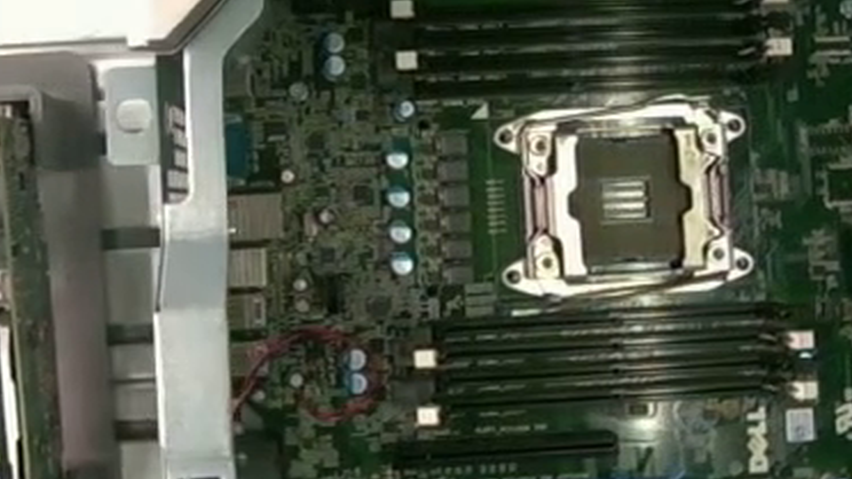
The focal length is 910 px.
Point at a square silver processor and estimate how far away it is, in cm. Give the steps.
Location: (624, 179)
Opposite edges: (526, 202), (729, 191)
Span in pixels = sqrt((729 - 526)**2 + (202 - 191)**2) = 203 px
Actual span ~ 8.3 cm
Distance = focal length * actual span / span in pixels = 910 * 8.3 / 203 = 37.2 cm
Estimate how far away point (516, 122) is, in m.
0.36
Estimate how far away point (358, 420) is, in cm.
35.8
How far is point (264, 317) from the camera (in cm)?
34.3
